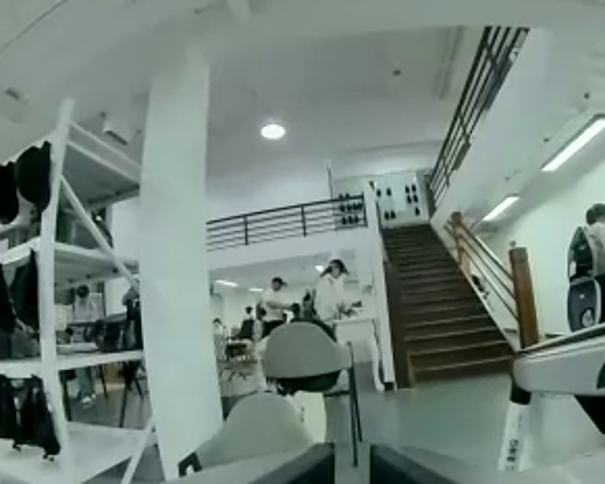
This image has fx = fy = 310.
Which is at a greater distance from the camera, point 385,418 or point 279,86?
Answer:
Point 279,86
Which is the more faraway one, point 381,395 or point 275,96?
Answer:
Point 275,96
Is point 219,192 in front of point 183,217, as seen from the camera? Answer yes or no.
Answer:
No
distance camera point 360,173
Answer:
20.8 feet
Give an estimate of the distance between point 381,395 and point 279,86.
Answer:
16.8 feet
